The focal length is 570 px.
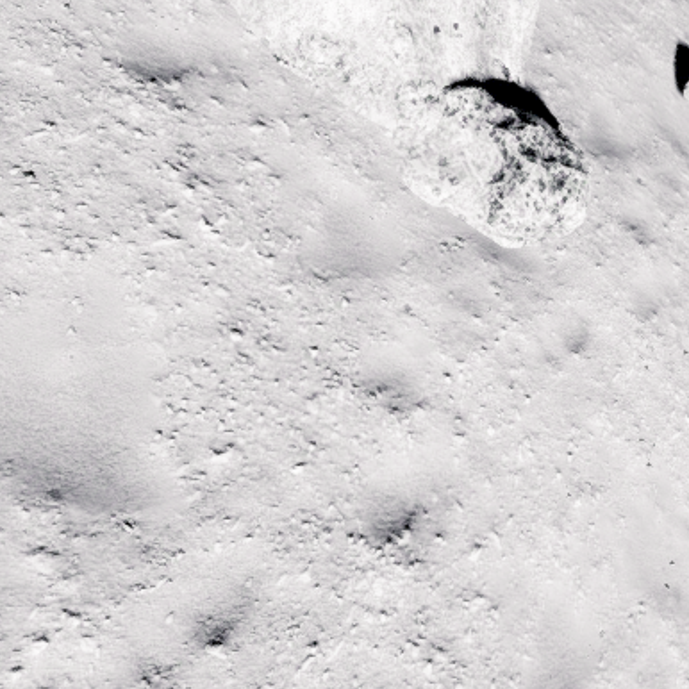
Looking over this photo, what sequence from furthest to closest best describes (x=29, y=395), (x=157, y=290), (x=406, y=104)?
1. (x=406, y=104)
2. (x=157, y=290)
3. (x=29, y=395)

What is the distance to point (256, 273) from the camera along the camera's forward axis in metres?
4.65

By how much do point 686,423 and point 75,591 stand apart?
6.38 m

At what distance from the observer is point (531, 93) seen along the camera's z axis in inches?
261

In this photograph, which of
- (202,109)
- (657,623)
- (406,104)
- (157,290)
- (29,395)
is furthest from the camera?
(657,623)

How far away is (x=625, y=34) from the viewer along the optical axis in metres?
7.81

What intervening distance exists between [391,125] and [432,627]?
178 inches

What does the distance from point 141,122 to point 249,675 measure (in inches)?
159

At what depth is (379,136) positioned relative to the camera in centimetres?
553

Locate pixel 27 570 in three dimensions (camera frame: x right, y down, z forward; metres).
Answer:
(-1.80, 1.28, 3.62)

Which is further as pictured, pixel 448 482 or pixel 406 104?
pixel 406 104

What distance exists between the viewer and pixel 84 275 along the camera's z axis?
4102 millimetres

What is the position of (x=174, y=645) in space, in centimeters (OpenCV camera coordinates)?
(-104, 186, 386)

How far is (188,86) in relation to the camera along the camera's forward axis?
4793 mm

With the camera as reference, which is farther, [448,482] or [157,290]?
[448,482]

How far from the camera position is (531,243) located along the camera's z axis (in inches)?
237

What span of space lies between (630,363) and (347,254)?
3.70m

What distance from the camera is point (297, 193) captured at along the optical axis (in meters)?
4.99

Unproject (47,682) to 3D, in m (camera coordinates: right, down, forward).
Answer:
(-1.64, 1.88, 3.56)

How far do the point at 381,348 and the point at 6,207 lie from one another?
290 centimetres

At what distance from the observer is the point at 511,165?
214 inches

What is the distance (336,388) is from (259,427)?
0.71m

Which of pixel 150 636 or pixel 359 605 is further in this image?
pixel 359 605
